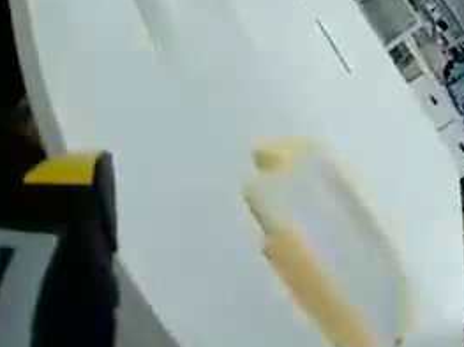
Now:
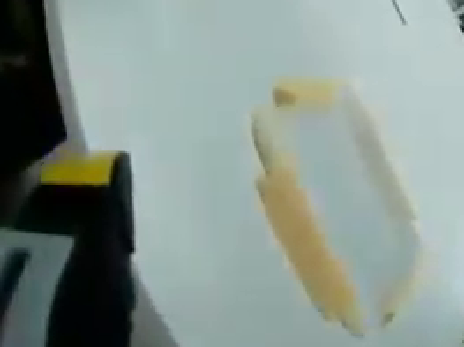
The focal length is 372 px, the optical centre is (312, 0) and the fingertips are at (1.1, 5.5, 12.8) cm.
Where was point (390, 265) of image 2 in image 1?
[389, 297]
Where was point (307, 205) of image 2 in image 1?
[312, 258]
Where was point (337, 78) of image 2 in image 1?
[304, 132]
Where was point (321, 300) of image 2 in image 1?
[337, 339]
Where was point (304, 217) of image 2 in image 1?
[309, 269]
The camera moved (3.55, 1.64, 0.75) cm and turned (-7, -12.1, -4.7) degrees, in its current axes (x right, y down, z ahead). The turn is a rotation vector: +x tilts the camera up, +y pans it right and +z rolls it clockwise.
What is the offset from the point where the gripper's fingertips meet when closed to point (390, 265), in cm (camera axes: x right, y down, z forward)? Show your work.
In image 1: (389, 297)
Lens distortion: too large to triangulate
Estimated depth: about 26.9 cm
Right of the camera: about 7.1 cm
Down from the camera: about 24.0 cm
Offset = (right, down, depth) - fingertips = (7.1, 24.0, 26.9) - (1.1, 5.5, 12.8) = (6.0, 18.5, 14.1) cm
Between the fingers? no
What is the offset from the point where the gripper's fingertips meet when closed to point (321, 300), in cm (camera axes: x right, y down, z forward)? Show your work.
In image 1: (337, 339)
Lens distortion: significant, but it mostly cancels in the depth
Without the rotation = (337, 339) rotated by (7, 12.1, 4.7) degrees = (387, 275)
Shift in x = 387 - 321 = 66 px
Pixels from centre = 387 - 312 = 75 px
Depth = (focal length * move right - pixels from centre * move ahead) / shift = (372 * 3.55 - 75 * 0.75) / 66 = (1320.6 - 56.25) / 66 = 1264.35 / 66 = 19.2 cm
Right of the camera: about 0.6 cm
Down from the camera: about 20.5 cm
Offset = (right, down, depth) - fingertips = (0.6, 20.5, 19.2) - (1.1, 5.5, 12.8) = (-0.5, 15.0, 6.4) cm
Between the fingers? no
